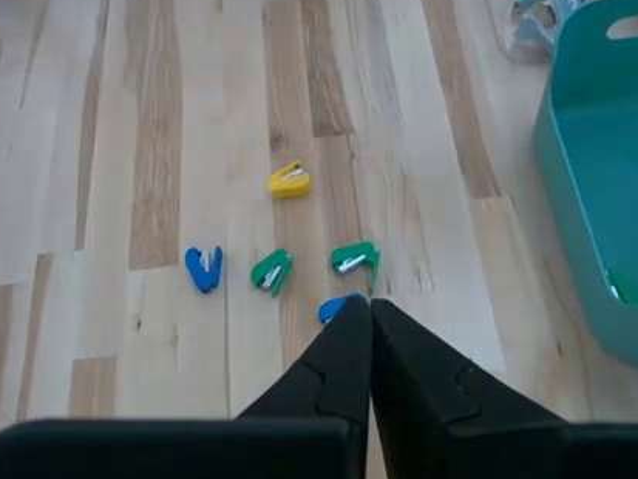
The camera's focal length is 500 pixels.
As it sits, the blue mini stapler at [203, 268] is 1.7cm tall.
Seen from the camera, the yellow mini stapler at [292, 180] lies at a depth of 45.3cm.
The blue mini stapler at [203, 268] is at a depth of 42.7cm.
